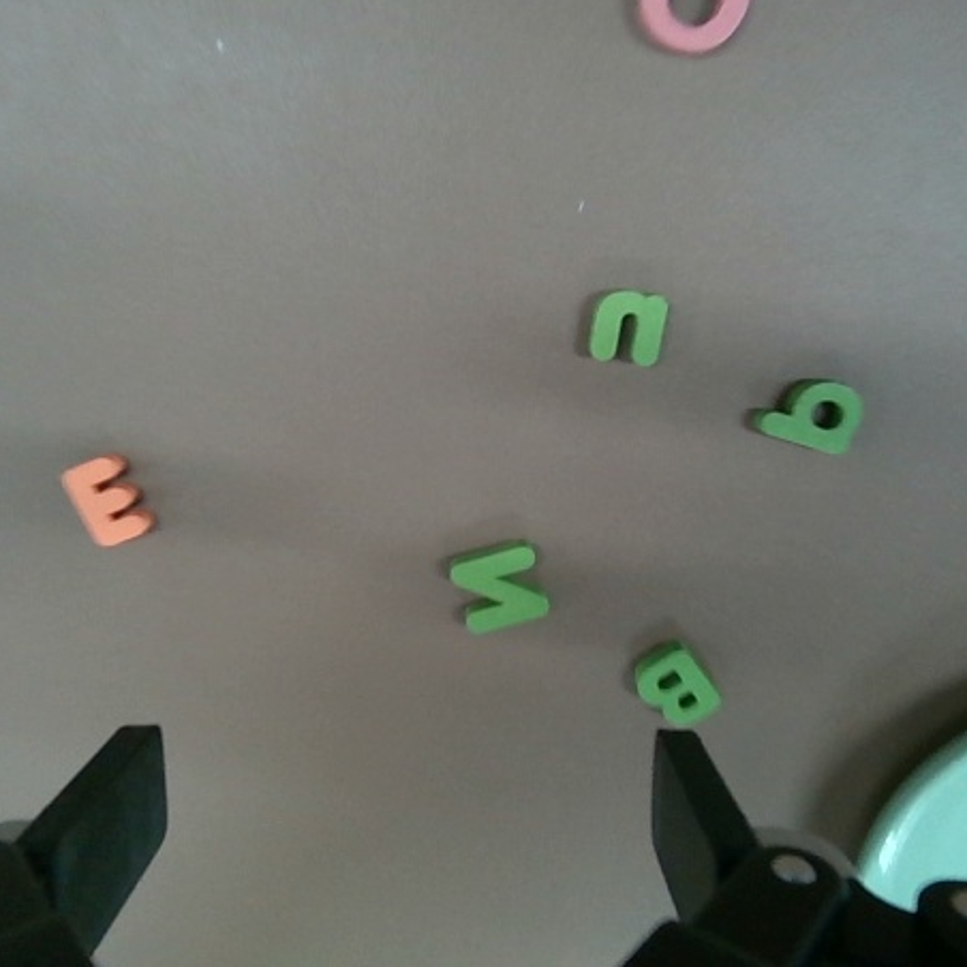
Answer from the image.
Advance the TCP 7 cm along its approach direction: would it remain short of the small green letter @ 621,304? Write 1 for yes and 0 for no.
1

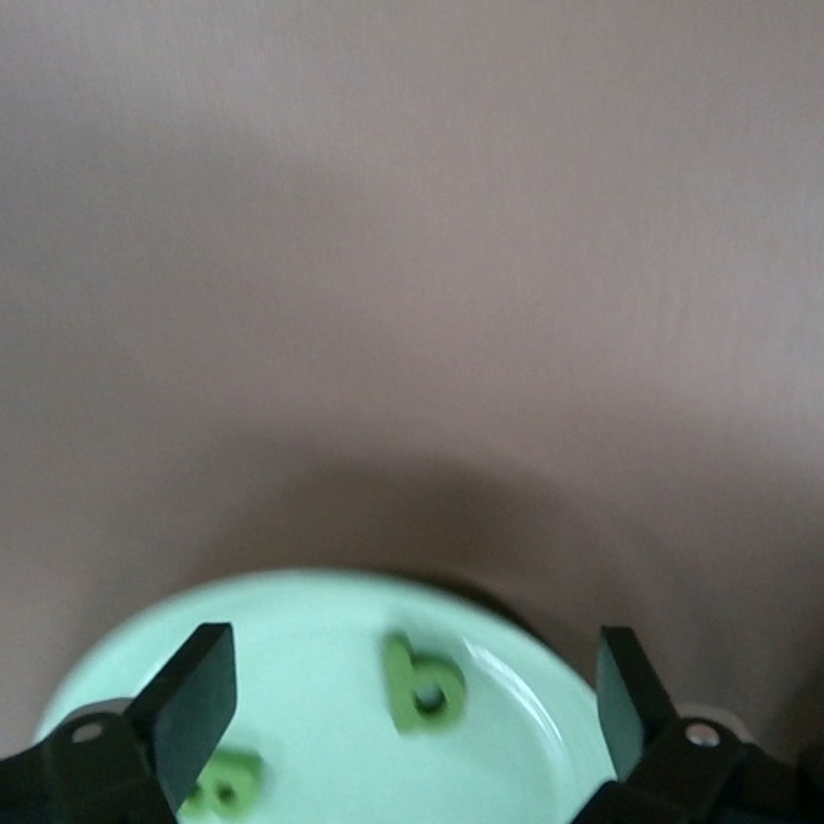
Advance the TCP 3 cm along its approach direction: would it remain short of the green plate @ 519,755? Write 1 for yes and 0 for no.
1

